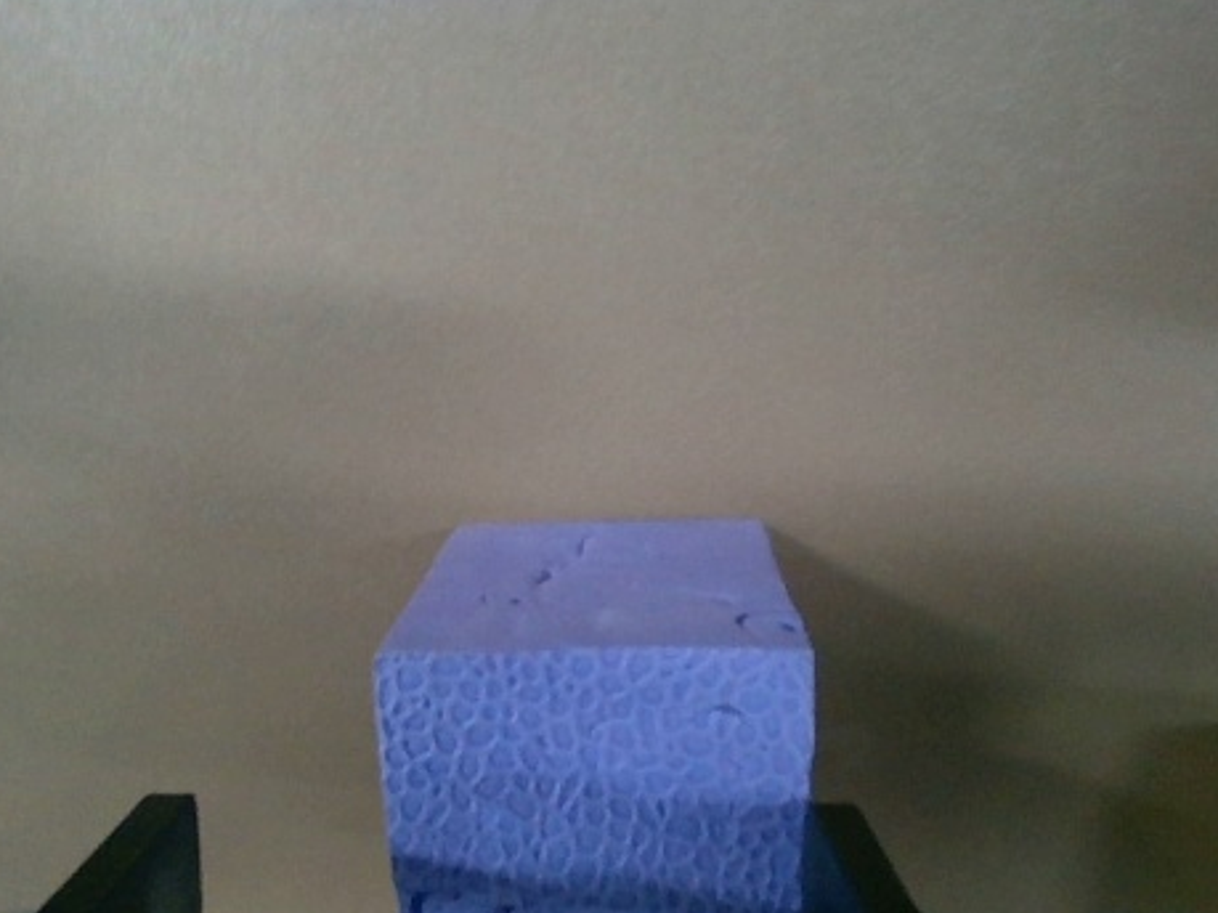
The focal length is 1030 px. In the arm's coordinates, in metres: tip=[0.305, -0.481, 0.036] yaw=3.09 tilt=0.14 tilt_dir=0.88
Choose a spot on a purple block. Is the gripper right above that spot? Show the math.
Purple block: at (601, 733)
Going straight down, the gripper lands at: (503, 853)
Error right in the image ≈ 0.016 m
Error up in the image ≈ 0.030 m
Image right, in the arm's axes = (cos(yaw), sin(yaw)) = (cos(3.09), sin(3.09)) = (-0.999, 0.052)
Image up, in the arm's axes = (-sin(yaw), cos(yaw)) = (-0.052, -0.999)
Move = error right × image right + error up × image up = 0.016 × (-0.999, 0.052) + 0.030 × (-0.052, -0.999) = (-0.018, -0.029) m
New position = tip + move = (0.305, -0.481) + (-0.018, -0.029) = (0.287, -0.510) m
Distance to move = √((-0.018)² + (-0.029)²) = 0.034 m
Lined up (within 0.02 m)? 0.034 ≥ 0.02, so no
